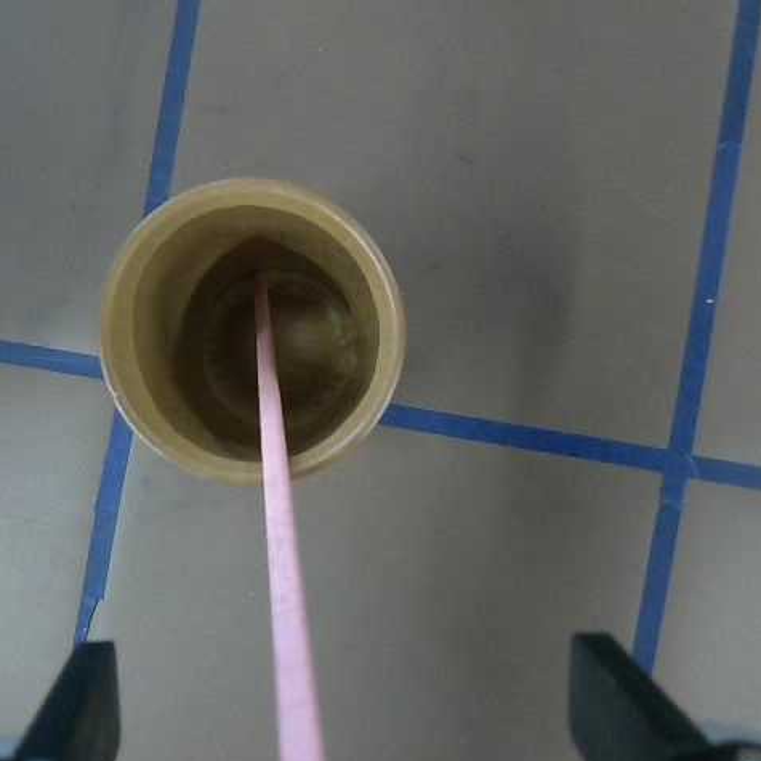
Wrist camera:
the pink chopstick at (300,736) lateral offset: Left by 0.9 centimeters
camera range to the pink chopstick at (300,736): 12.5 centimeters
